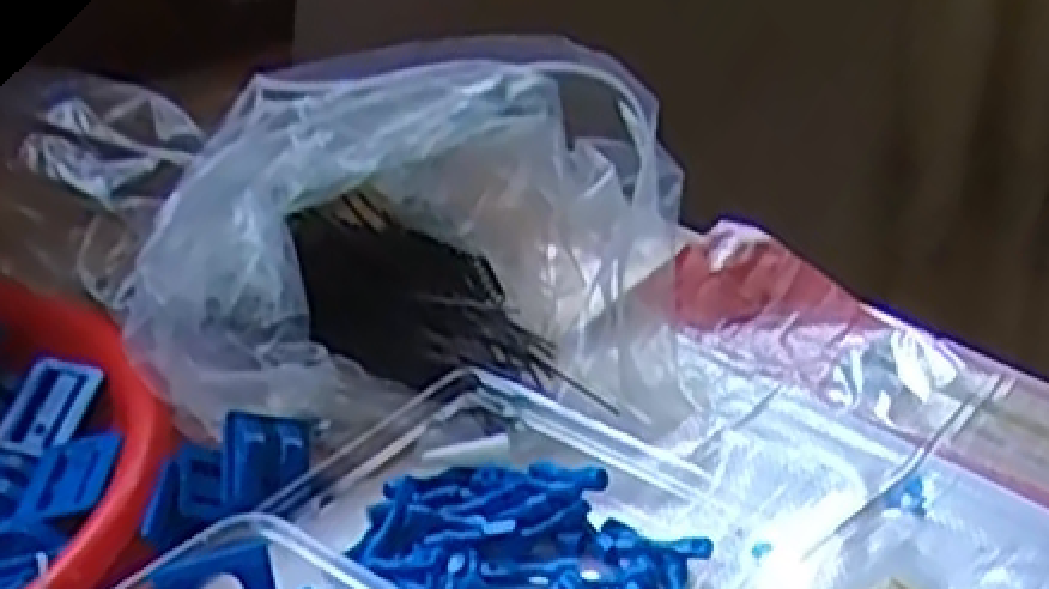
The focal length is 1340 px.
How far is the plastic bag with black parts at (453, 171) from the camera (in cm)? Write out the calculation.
Edges: (147, 237), (679, 237)
Real size: about 23.6 cm
Apparent size = 679 - 147 = 532 px
Depth = focal length * real size / apparent size = 1340 * 23.6 / 532 = 59.4 cm
